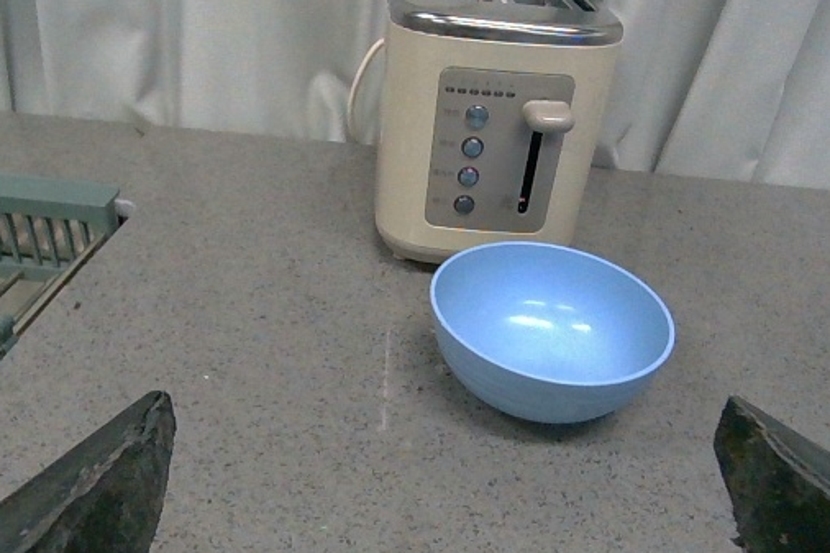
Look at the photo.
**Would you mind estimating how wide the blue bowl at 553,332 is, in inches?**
5.1 in

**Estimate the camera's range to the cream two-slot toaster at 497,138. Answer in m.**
0.424 m

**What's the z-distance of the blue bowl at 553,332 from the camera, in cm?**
42.3 cm

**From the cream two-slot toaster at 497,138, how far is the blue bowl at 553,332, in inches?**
5.1 in

